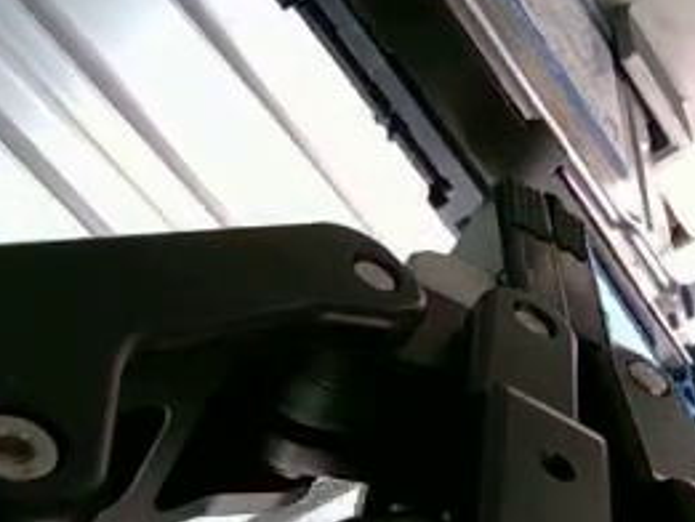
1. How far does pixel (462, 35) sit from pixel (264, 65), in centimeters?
About 17.9 cm
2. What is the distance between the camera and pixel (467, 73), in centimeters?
About 16.3 cm
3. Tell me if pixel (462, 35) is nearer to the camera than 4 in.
No
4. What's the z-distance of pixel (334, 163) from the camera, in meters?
About 0.345 m
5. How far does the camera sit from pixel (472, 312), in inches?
About 4.9 in
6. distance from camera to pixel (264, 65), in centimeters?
About 33.3 cm
